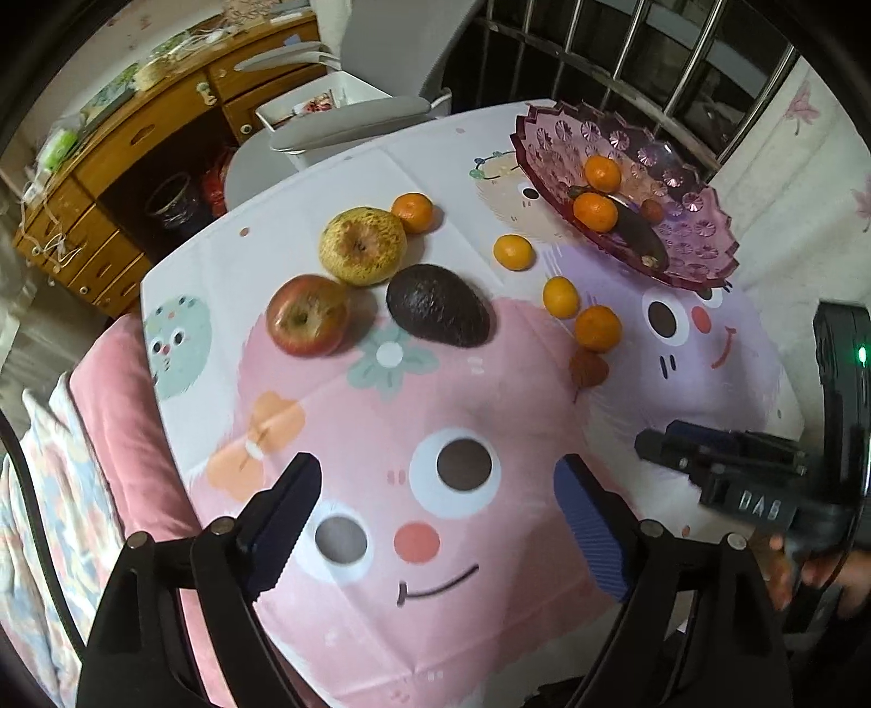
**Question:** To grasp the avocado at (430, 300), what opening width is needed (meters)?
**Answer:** Maybe 0.052 m.

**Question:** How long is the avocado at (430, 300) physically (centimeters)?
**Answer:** My estimate is 7.7 cm.

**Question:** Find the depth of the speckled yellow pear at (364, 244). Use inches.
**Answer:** 9.5 in, roughly.

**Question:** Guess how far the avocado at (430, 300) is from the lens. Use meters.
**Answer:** Approximately 0.223 m.

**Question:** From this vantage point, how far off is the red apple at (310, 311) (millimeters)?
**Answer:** It's about 220 mm away.

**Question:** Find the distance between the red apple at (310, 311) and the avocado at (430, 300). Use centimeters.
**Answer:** ~8.4 cm

